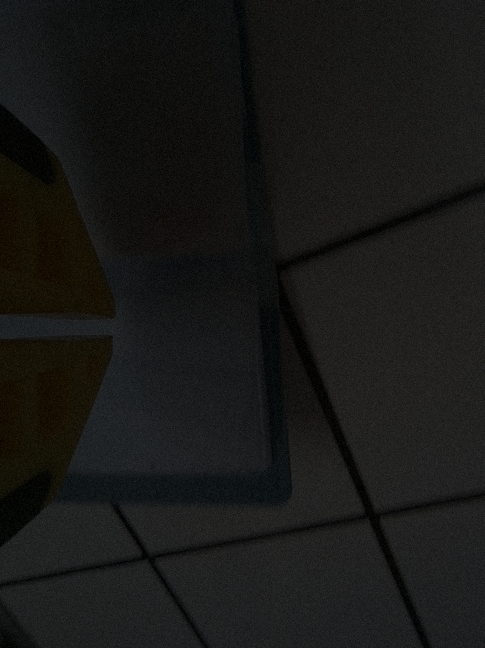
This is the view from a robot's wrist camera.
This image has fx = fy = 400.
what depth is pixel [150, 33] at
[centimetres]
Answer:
10.0
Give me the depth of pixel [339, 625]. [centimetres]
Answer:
17.1
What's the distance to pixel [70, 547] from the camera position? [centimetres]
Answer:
18.4
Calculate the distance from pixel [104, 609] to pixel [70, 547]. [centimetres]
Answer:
4.1
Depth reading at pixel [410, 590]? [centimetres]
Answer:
15.8
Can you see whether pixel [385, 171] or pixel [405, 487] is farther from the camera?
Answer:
pixel [405, 487]
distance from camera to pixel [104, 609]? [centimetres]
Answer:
19.6
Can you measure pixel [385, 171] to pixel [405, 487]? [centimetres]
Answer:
10.6
